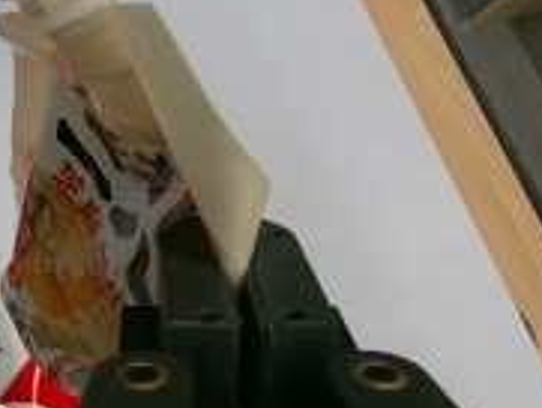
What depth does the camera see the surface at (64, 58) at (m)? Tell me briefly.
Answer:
The surface at (64, 58) has a depth from the camera of 0.094 m.
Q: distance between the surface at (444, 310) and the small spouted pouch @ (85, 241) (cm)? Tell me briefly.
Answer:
The estimated distance from the small spouted pouch @ (85, 241) to the surface at (444, 310) is 32.8 cm.
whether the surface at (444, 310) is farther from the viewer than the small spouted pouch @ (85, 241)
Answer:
yes
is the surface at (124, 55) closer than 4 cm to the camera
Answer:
no
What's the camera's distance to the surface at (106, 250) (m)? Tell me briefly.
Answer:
Relative to the camera, the surface at (106, 250) sits at a depth of 0.124 m.
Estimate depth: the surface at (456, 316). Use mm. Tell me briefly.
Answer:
The range from the camera to the surface at (456, 316) is 422 mm.
